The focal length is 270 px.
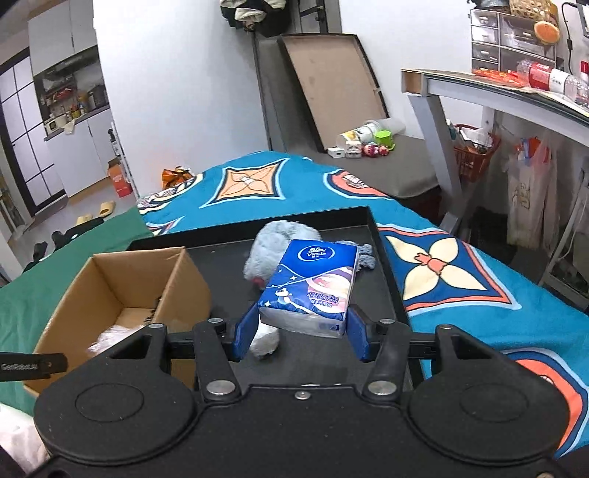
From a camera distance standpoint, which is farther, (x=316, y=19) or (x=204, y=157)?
(x=204, y=157)

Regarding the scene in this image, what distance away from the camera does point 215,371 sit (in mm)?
63

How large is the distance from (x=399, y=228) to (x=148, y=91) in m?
1.442

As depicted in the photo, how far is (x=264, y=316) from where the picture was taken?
0.429ft

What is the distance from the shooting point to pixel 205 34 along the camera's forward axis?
1103mm

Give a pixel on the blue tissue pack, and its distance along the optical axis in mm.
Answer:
(310, 284), 136 mm

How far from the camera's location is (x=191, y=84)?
1233 millimetres

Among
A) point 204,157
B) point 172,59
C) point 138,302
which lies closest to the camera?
point 138,302

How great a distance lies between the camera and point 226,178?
1.983 feet

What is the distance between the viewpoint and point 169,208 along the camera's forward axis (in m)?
0.534

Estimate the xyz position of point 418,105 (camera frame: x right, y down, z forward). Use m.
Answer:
(0.178, -0.212, 0.359)

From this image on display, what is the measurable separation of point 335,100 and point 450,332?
836 mm

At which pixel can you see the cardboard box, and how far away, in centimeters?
(122, 293), 29.1 centimeters

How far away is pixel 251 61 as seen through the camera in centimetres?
134.1

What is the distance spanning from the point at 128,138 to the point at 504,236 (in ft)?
5.544

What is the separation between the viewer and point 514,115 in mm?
230

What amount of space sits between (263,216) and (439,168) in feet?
1.170

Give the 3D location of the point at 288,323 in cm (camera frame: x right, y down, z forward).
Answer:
(-0.7, 3.9, 12.7)

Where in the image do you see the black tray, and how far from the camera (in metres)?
(383, 268), 0.317 metres

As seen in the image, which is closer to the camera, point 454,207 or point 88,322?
point 88,322
